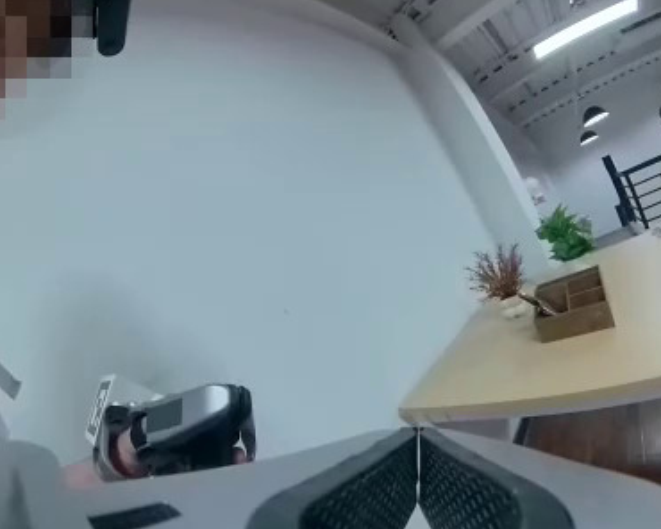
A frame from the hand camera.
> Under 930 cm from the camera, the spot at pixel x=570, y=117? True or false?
true
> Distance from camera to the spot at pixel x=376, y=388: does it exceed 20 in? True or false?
true
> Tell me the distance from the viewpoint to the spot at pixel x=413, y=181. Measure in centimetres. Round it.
128 cm
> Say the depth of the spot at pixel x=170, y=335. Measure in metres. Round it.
0.54 m
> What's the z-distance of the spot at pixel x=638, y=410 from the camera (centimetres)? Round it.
58 cm
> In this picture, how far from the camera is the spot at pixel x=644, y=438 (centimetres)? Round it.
46 cm
